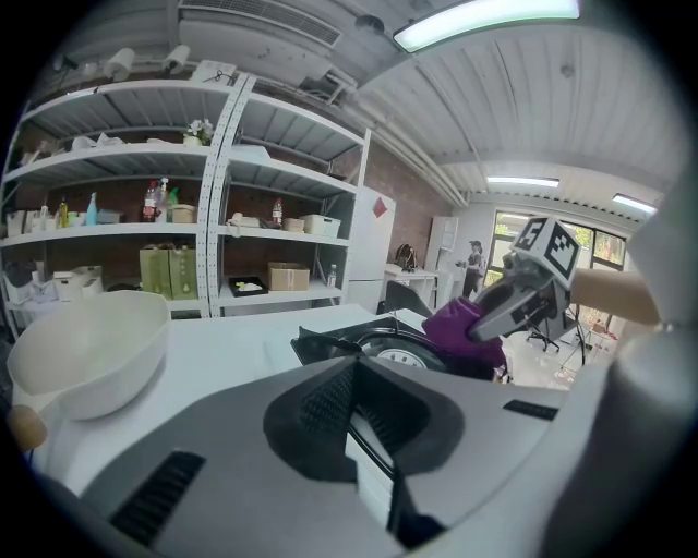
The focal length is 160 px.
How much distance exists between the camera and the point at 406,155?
210.2cm

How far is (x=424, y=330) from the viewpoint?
0.698 ft

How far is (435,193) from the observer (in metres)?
3.164

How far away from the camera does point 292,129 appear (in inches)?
39.15

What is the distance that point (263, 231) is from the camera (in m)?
0.897

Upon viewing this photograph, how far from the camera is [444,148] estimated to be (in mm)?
2183

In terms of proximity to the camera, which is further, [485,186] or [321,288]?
[485,186]

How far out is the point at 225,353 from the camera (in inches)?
9.80

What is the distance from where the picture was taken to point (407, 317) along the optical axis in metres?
0.345

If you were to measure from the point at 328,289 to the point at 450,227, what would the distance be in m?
3.426

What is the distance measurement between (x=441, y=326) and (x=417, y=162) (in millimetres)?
2955

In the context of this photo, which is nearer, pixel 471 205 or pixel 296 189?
pixel 296 189

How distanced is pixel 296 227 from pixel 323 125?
30.47 inches

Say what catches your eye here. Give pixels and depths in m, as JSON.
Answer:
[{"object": "stove", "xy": [349, 347], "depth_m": 0.196}]

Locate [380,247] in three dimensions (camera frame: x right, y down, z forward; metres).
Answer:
(0.283, -0.304, 1.603)

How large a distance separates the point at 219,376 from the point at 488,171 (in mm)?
4309

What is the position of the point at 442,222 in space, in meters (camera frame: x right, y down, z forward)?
(1.918, -1.181, 3.137)

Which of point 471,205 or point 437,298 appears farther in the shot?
point 471,205
